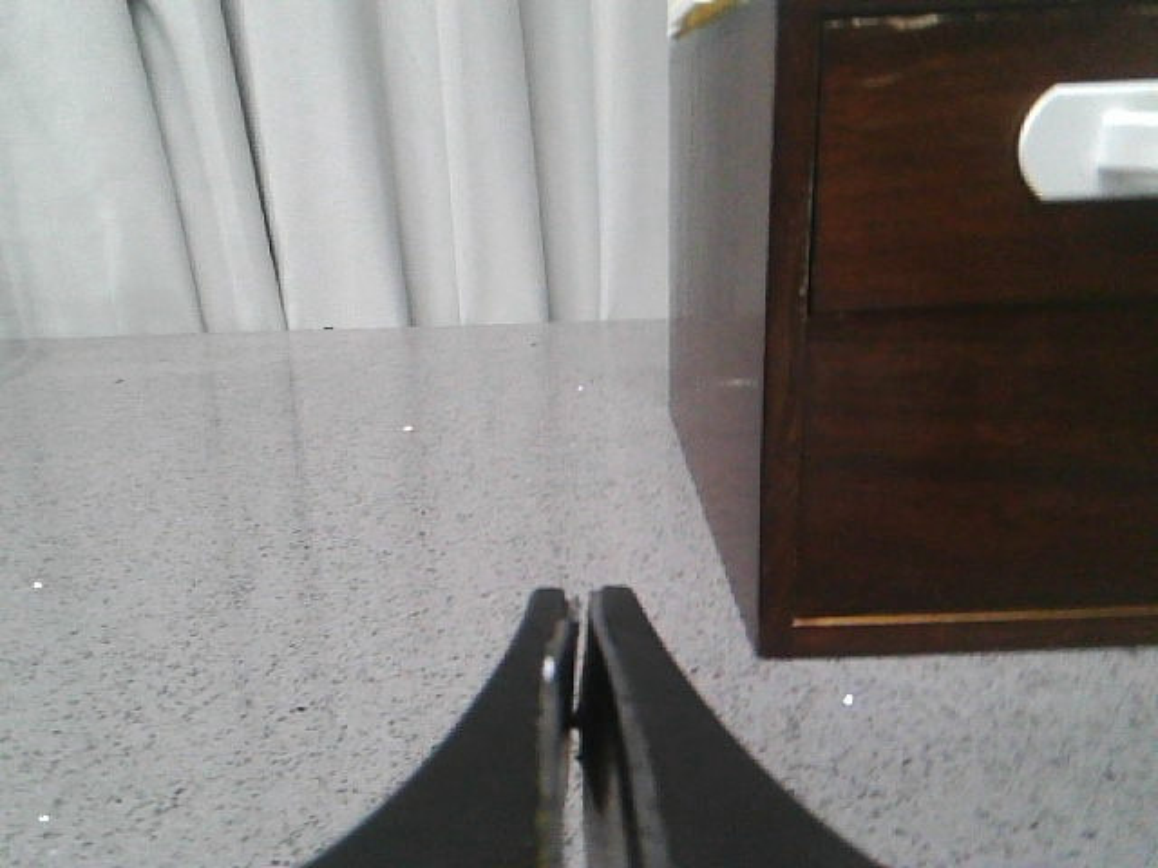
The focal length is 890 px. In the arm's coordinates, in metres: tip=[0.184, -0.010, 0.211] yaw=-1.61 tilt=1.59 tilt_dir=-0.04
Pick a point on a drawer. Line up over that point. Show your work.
Drawer: at (987, 163)
Going straight down, the gripper lands: below the image
Gap right in the image ~ 0.119 m
Gap up in the image ~ 0.160 m
Image right, in the arm's axes = (cos(yaw), sin(yaw)) = (cos(-1.61), sin(-1.61)) = (-0.039, -0.999)
Image up, in the arm's axes = (-sin(yaw), cos(yaw)) = (0.999, -0.039)
Move = gap right * image right + gap up * image up = 0.119 * (-0.039, -0.999) + 0.160 * (0.999, -0.039) = (0.155, -0.125) m
New position = tip + move = (0.184, -0.010) + (0.155, -0.125) = (0.339, -0.135) m
Distance to move = sqrt(0.155**2 + (-0.125)**2) = 0.199 m
Lined up before the move (within 0.02 m)? 0.199 >= 0.02, so no
